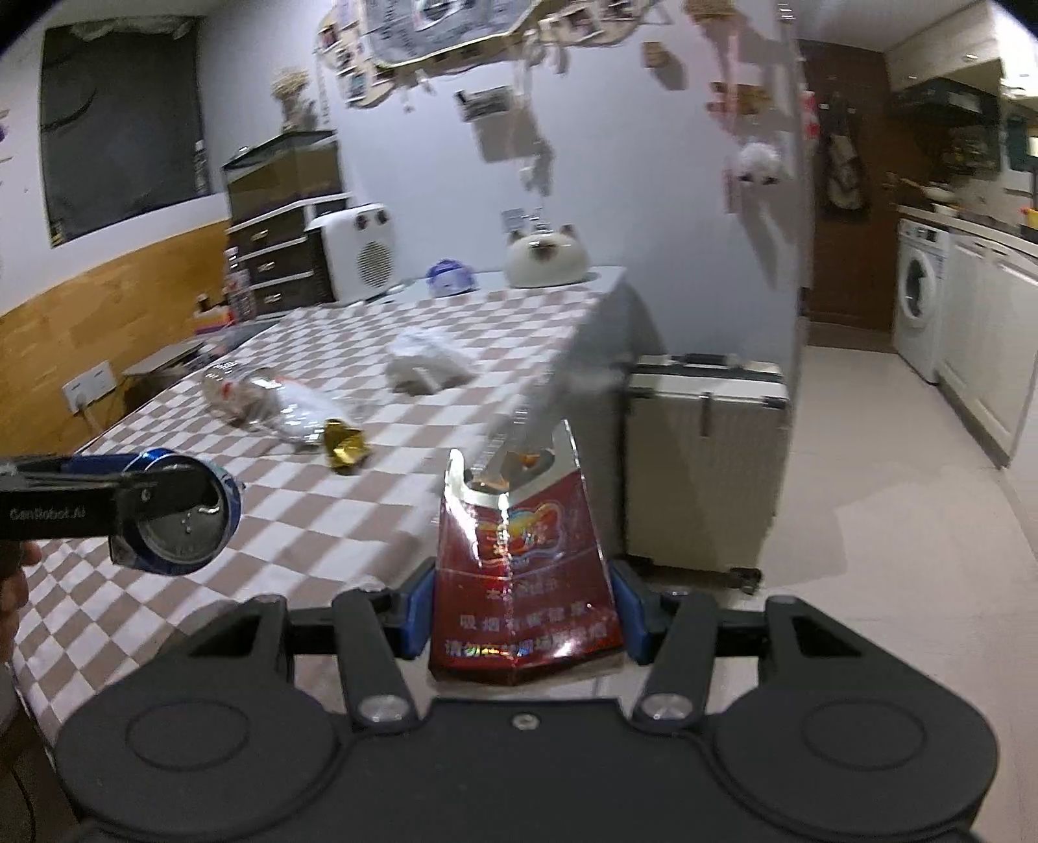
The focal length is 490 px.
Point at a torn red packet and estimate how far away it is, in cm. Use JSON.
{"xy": [525, 570], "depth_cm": 12.8}
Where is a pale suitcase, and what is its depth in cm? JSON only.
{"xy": [707, 454], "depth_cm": 98.1}
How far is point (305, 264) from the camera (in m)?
1.077
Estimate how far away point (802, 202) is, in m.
0.838
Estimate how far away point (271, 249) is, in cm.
108.4
